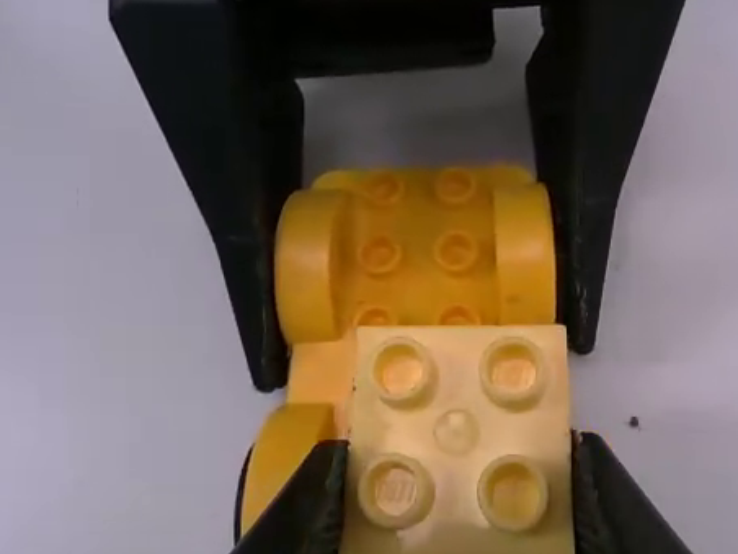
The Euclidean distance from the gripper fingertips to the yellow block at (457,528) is 9 mm.
